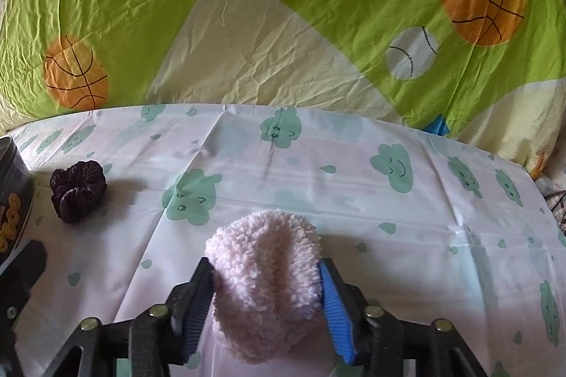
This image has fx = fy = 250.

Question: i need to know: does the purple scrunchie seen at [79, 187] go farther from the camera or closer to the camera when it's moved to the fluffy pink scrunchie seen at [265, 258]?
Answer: Closer

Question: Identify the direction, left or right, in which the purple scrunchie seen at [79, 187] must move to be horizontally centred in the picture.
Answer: Right

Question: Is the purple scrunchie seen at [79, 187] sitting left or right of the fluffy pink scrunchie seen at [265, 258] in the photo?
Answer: Left

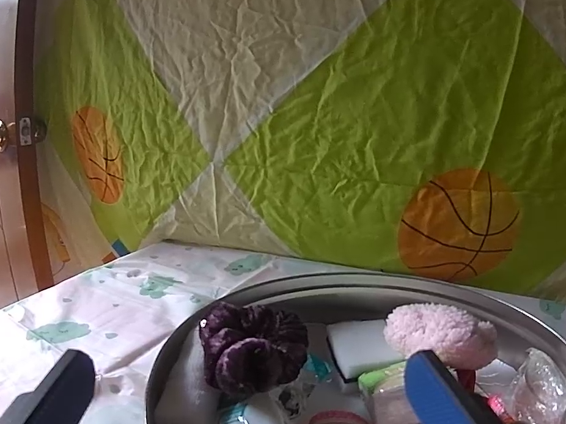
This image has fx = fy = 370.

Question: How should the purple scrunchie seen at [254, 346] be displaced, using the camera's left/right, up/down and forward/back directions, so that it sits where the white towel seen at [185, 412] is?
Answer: 3 cm left, 3 cm down, 1 cm back

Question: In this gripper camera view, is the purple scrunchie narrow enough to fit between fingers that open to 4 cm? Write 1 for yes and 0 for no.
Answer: 0

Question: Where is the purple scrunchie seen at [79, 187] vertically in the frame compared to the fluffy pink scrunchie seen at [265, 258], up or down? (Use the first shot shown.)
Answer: Up

